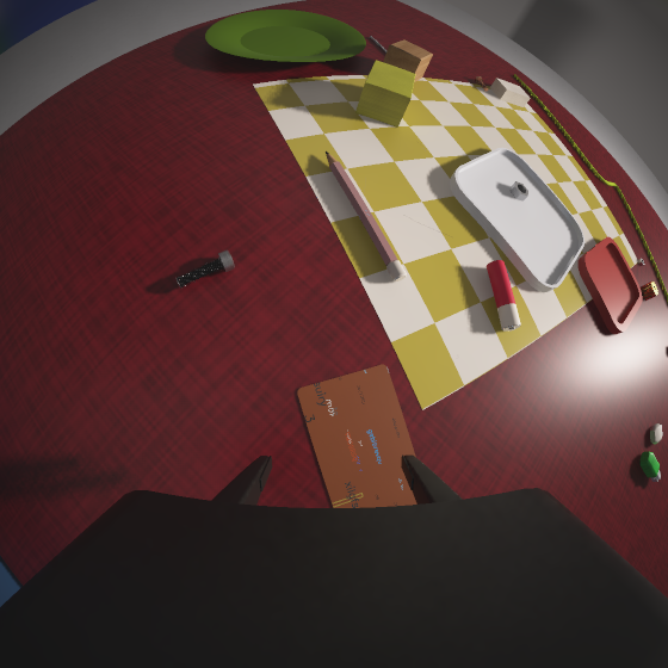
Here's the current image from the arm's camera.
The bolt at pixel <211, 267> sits 175 mm from the camera.
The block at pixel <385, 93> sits 222 mm from the camera.
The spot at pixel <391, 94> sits 222 mm from the camera.
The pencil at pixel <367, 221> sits 204 mm from the camera.
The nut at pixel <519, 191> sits 248 mm from the camera.
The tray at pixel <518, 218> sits 247 mm from the camera.
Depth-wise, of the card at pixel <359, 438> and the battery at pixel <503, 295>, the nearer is the card.
